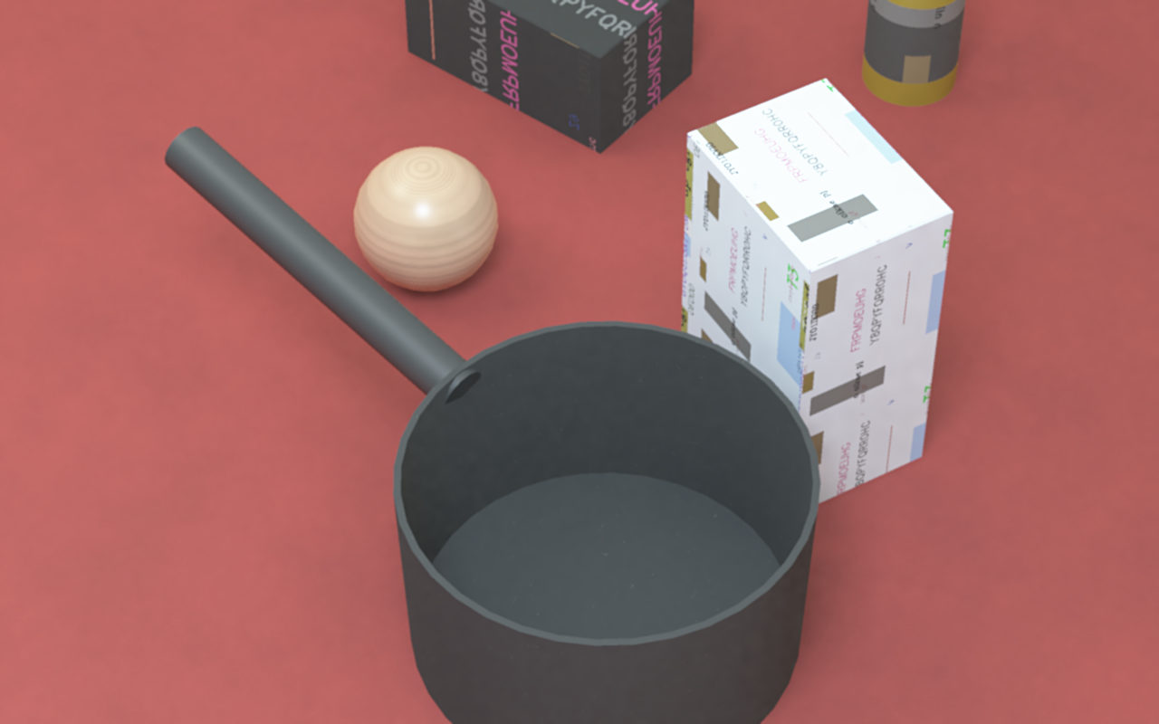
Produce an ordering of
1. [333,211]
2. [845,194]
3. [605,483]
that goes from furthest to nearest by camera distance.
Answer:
[333,211] > [605,483] > [845,194]

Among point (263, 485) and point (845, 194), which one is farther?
point (263, 485)

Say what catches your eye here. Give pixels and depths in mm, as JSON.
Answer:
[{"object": "box", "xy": [819, 272], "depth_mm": 1129}, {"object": "ball", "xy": [426, 219], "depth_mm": 1283}]

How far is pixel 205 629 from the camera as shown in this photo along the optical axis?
1.20 meters

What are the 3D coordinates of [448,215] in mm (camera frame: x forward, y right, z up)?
(1285, -59, 66)

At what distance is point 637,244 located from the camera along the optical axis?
4.435ft

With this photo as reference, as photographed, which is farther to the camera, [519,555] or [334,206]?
[334,206]

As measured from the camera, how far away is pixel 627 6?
137.3 cm

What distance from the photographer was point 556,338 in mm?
1186

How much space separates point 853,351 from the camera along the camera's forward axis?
1178mm

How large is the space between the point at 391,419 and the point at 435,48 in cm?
24.0

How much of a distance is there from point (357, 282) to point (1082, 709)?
0.35 metres

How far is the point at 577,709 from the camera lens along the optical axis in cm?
110.4

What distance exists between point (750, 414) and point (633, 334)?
0.06m

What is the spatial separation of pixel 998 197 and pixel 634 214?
0.18 meters

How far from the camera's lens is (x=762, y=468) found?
119.5 centimetres

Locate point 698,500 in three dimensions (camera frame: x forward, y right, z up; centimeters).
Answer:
(123.8, 5.2, -6.0)

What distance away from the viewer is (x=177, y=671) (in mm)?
1181
